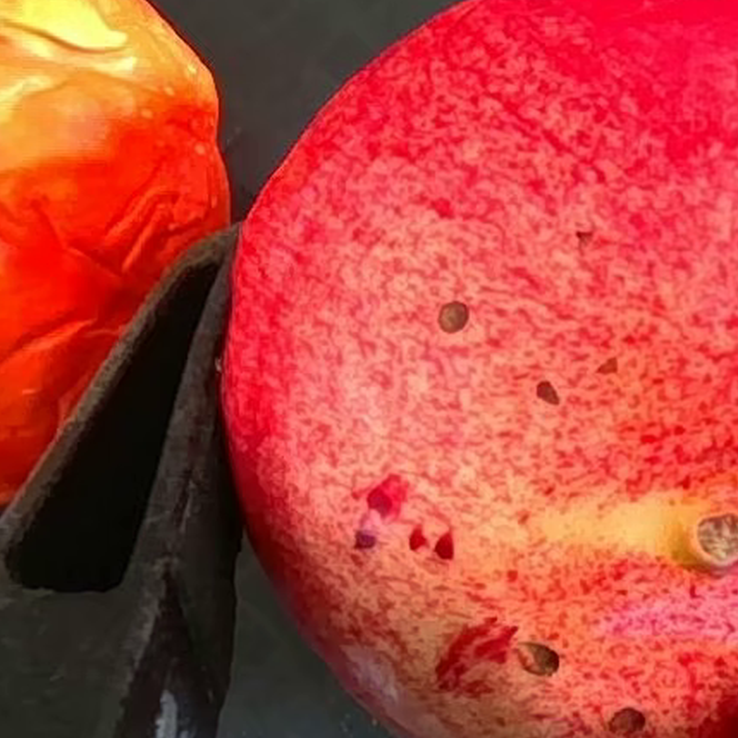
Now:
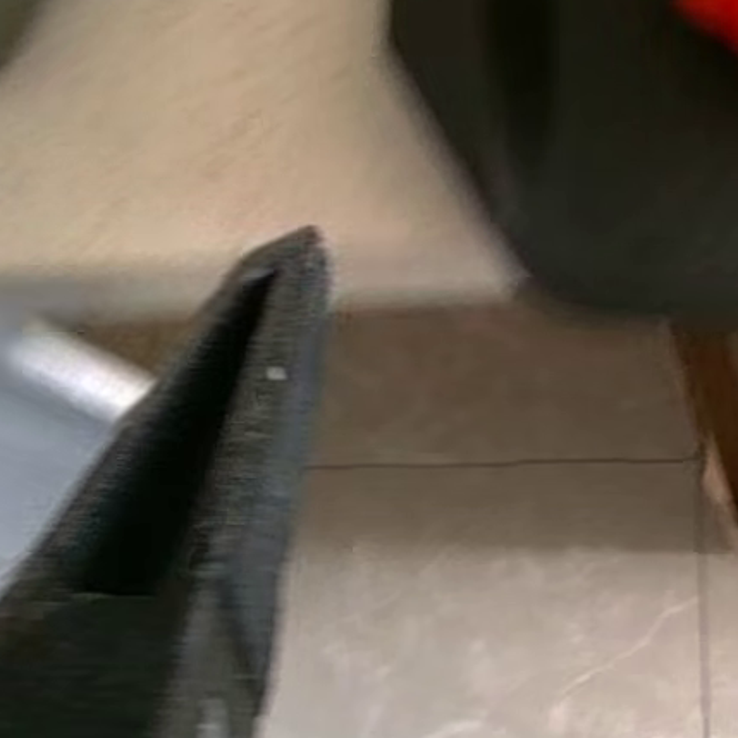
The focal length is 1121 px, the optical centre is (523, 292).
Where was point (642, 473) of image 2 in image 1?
hidden
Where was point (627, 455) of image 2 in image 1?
hidden
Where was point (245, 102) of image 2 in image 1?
out of view
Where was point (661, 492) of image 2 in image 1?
hidden
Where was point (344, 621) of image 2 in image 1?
out of view
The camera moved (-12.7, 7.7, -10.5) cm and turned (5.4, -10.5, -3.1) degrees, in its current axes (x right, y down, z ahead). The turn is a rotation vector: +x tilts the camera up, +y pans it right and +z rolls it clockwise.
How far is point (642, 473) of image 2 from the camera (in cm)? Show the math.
Same point in image 1: hidden, so can't triangulate
Depth by eye ≈ 111.9 cm
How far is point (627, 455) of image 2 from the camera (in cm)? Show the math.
Same point in image 1: hidden, so can't triangulate
Depth by eye ≈ 113.0 cm
